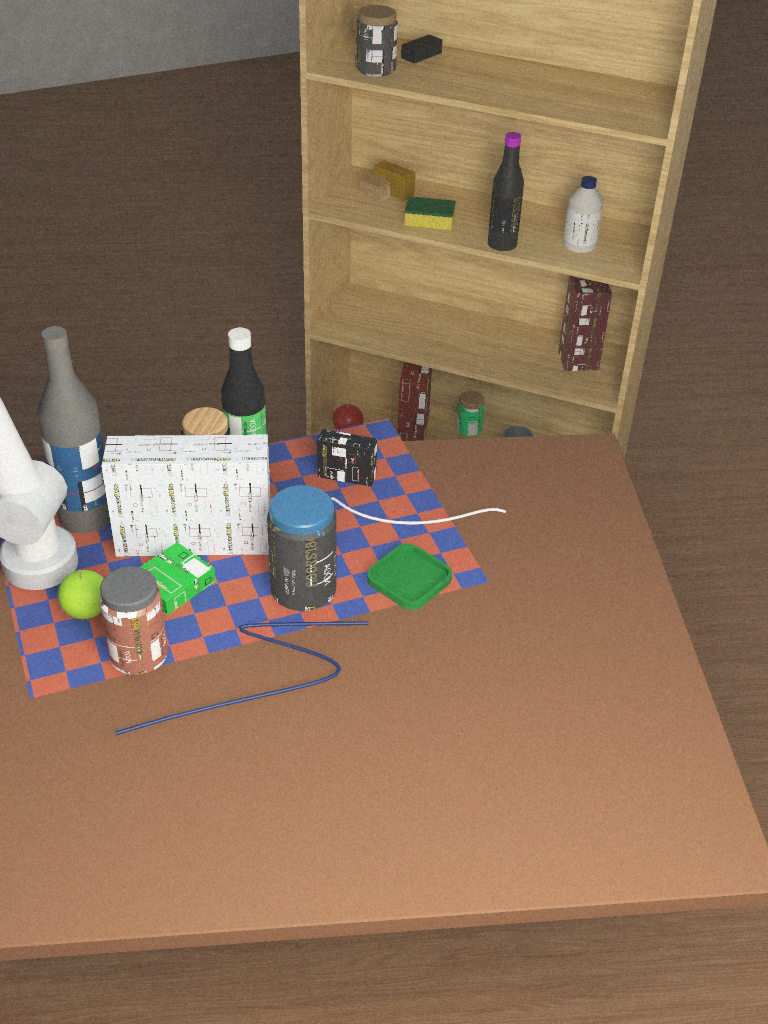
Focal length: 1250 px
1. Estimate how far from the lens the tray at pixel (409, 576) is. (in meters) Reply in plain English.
About 1.66 metres from the camera.
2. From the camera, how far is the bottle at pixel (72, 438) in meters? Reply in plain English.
It's 1.60 metres away.
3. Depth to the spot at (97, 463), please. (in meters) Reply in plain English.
1.65 metres, roughly.
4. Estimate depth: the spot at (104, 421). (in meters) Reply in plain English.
Around 3.04 metres.
